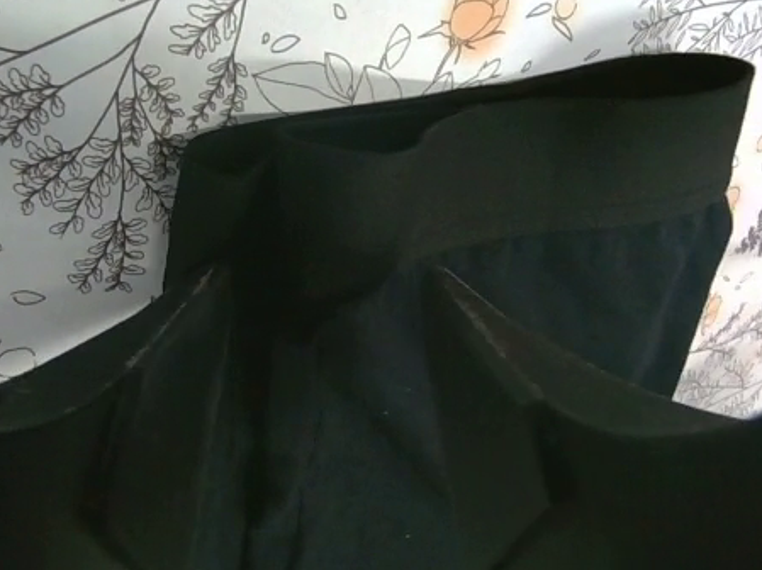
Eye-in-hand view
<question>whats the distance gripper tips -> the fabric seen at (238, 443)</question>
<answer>I'd put it at 5.2 cm.</answer>
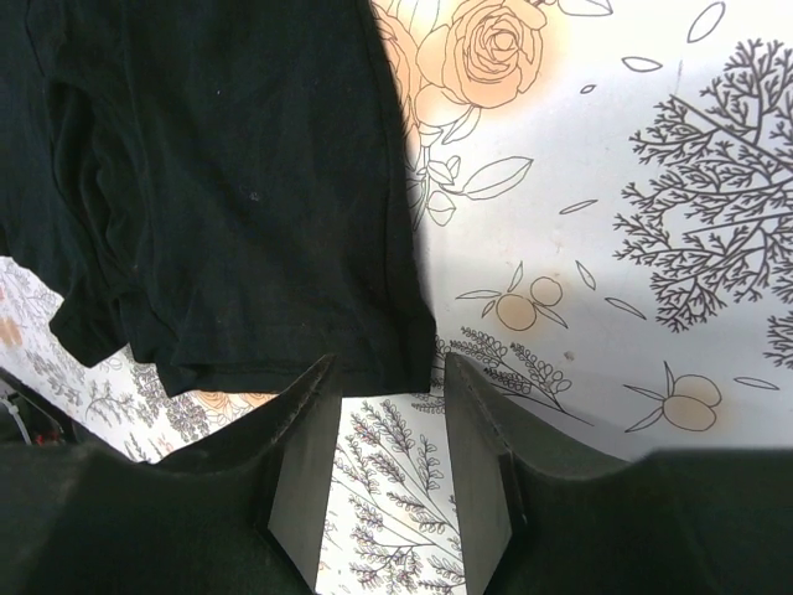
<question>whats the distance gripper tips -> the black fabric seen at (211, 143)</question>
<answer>I'd put it at 11.0 cm.</answer>
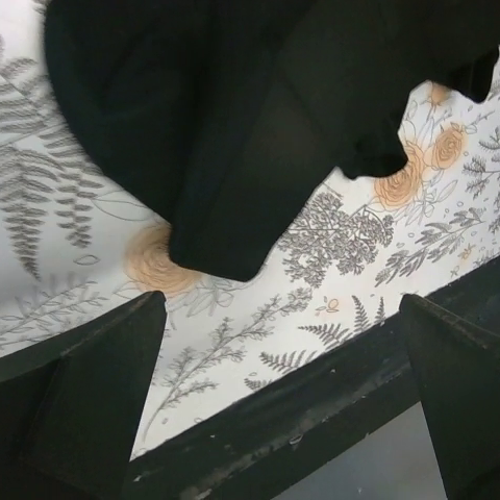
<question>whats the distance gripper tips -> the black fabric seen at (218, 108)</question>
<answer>I'd put it at 7.9 cm.</answer>
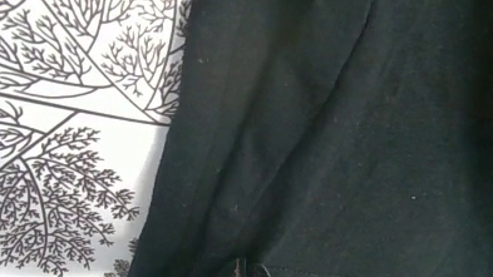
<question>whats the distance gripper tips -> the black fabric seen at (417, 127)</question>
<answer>I'd put it at 6.5 cm.</answer>
